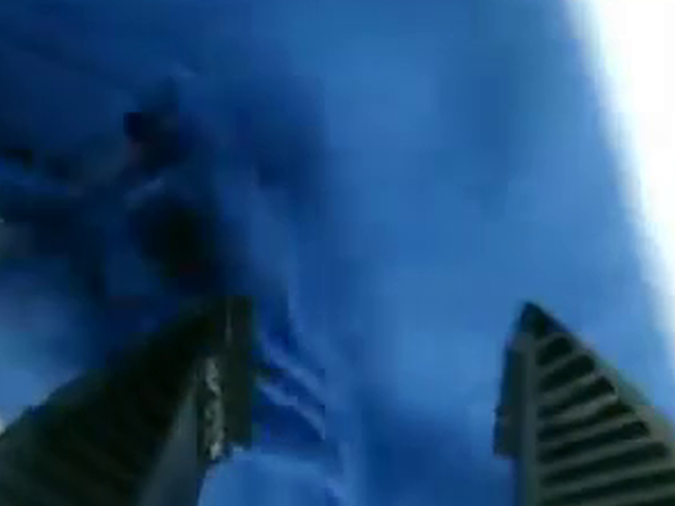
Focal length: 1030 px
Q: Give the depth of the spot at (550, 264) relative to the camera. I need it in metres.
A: approx. 0.166 m
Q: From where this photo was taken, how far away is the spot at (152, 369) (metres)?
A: approx. 0.116 m
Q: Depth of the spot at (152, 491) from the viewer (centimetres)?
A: approx. 9.9 cm
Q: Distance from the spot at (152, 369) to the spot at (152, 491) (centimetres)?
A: approx. 2.0 cm
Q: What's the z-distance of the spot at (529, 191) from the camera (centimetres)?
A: approx. 16.0 cm
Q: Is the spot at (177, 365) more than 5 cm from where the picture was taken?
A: yes
